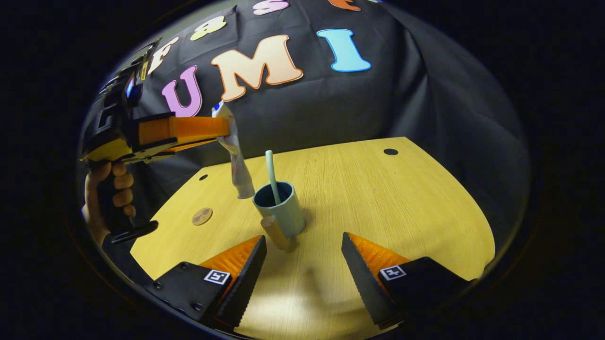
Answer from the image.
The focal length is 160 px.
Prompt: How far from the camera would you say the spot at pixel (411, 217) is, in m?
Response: 0.232

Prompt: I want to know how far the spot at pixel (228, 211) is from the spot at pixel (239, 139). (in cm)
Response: 42.2

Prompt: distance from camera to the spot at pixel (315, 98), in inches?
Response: 20.9

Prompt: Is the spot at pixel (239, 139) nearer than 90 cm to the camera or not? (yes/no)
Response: Yes

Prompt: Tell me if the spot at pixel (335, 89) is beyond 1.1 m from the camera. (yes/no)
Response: No

